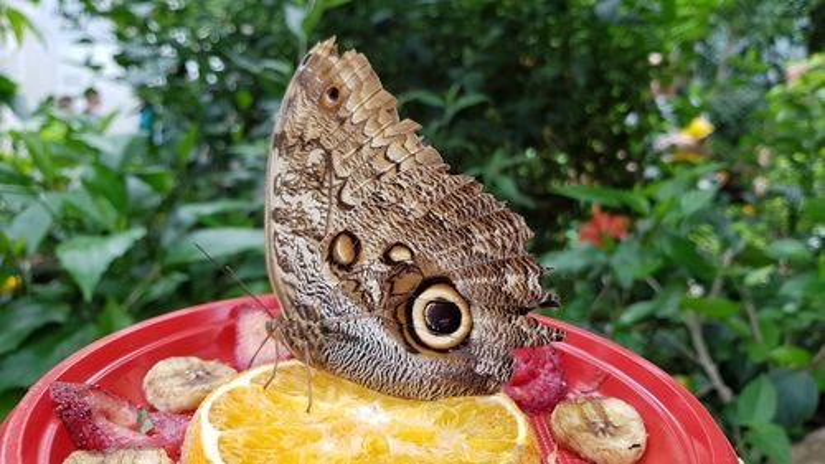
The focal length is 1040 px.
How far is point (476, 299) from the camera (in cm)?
24.0
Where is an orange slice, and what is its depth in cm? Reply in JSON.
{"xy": [350, 423], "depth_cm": 23.5}
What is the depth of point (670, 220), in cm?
35.3
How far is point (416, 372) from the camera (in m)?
0.24
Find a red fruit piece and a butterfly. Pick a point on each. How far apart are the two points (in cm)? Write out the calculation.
Red fruit piece: at (113, 420), depth ≈ 23.2 cm
Butterfly: at (388, 246), depth ≈ 24.4 cm
Offset in the image plane ≈ 7.2 cm
Depth offset = 24.4 − 23.2 = 1.2 cm
Distance = √(offset in the image plane² + depth offset²) = √(7.2² + 1.2²) = 7.3 cm
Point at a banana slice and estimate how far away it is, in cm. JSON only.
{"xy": [183, 382], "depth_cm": 24.7}
